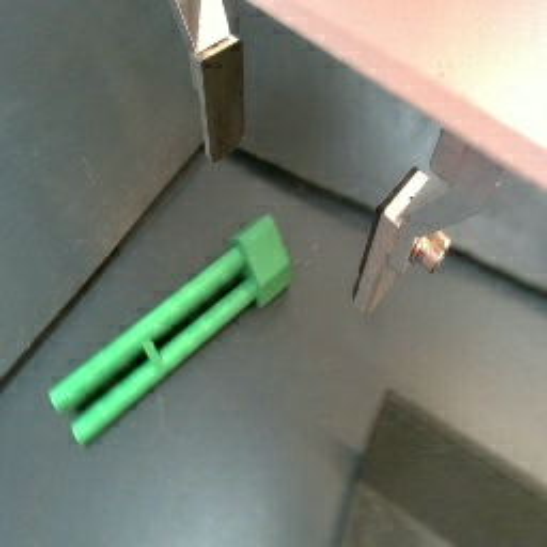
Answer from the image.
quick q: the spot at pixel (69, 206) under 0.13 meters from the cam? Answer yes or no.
no
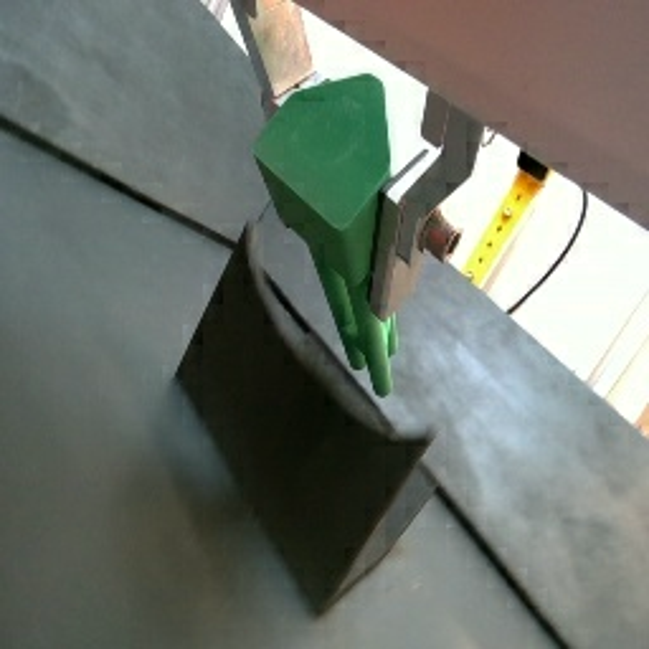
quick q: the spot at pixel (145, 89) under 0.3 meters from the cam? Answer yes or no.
no
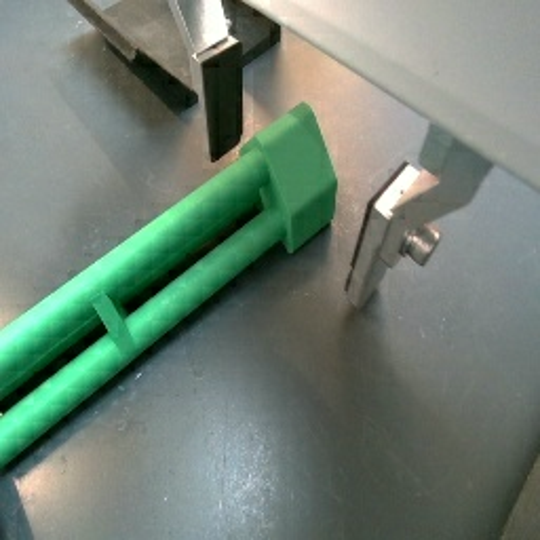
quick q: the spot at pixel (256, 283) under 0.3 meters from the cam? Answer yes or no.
yes
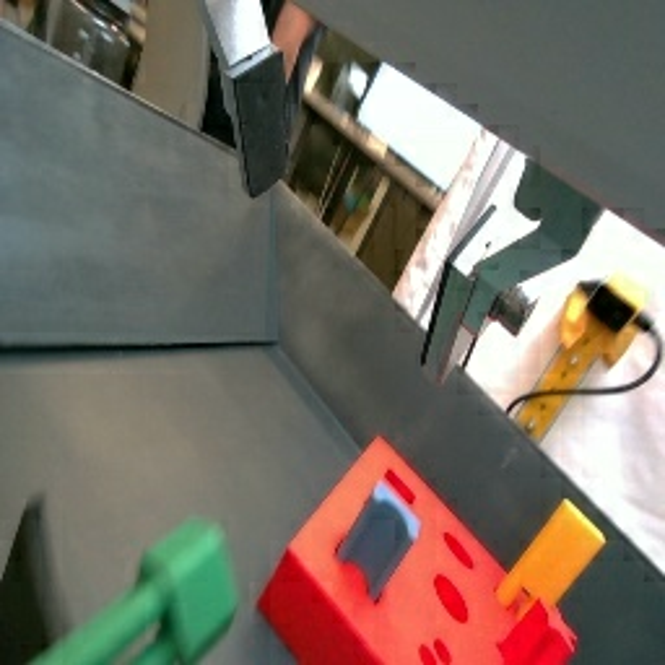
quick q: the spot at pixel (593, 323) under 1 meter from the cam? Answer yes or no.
yes
